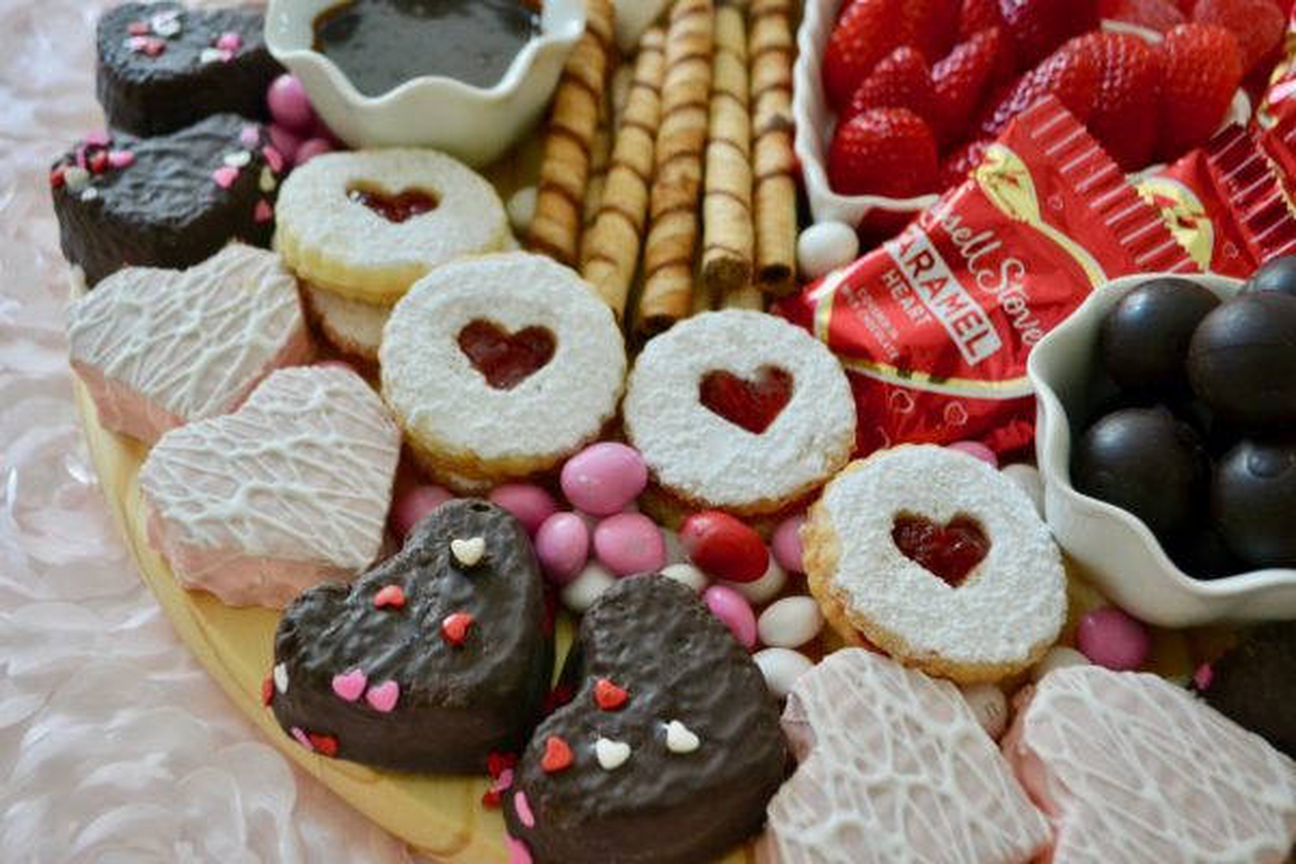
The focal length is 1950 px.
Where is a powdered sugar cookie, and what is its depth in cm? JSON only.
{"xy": [936, 564], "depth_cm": 41.4}
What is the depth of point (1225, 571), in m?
0.40
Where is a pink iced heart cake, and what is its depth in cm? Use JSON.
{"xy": [275, 489], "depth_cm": 41.4}
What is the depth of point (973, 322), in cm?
45.4
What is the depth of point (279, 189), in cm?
47.3
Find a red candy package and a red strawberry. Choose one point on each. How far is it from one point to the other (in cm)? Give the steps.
Red candy package: pixel (981, 288), depth: about 45.8 cm
Red strawberry: pixel (1195, 85), depth: about 49.2 cm
Offset in the image plane: about 8.0 cm
Depth offset = 49.2 - 45.8 = 3.4 cm
Distance = sqrt(offset in the image plane^2 + depth offset^2) = sqrt(8.0^2 + 3.4^2) = 8.7 cm
